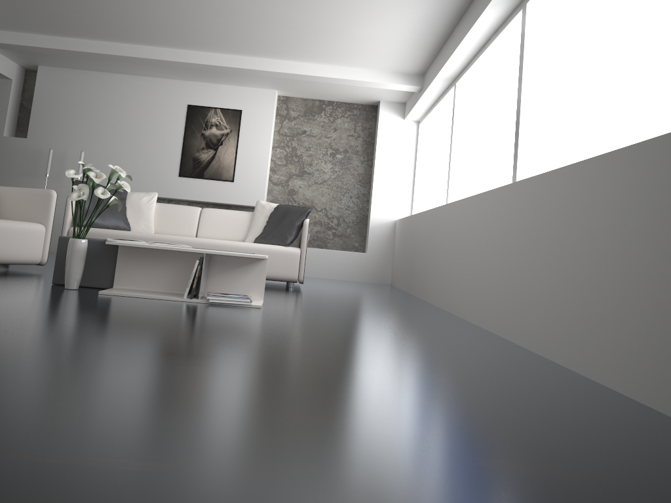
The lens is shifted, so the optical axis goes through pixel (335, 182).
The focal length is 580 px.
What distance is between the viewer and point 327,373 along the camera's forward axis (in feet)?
6.08

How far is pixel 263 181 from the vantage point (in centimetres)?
783

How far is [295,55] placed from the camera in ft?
21.2

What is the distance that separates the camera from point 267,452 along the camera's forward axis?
111cm

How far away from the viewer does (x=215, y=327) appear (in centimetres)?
260

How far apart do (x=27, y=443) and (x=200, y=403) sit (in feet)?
1.38

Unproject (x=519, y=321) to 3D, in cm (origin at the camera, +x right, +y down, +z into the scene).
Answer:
(95, 72, 299)

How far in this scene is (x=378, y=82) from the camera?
21.9 ft

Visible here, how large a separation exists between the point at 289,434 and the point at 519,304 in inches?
81.8

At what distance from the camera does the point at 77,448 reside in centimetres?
104

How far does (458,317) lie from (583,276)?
1842mm

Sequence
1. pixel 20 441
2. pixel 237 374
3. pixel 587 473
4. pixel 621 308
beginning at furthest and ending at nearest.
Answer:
pixel 621 308 → pixel 237 374 → pixel 587 473 → pixel 20 441

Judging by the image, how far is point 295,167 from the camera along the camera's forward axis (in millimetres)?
8150

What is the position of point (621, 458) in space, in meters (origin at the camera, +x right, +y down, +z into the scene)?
(0.63, 0.61, 1.28)

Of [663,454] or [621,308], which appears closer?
[663,454]

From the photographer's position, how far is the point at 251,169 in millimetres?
7838

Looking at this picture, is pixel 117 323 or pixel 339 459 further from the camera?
pixel 117 323

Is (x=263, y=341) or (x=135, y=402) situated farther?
(x=263, y=341)

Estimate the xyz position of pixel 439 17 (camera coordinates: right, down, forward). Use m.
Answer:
(0.91, -1.45, 5.07)

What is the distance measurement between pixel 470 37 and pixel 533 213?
7.68 feet

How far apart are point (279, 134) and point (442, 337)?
5590 millimetres

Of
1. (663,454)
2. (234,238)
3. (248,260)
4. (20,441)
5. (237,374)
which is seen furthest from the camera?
(234,238)

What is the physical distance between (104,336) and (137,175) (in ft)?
19.6
